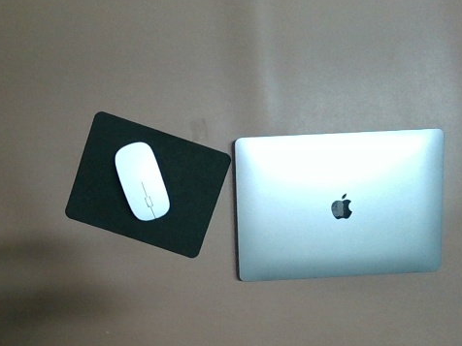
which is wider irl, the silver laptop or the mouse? the silver laptop
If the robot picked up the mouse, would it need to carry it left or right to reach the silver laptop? right
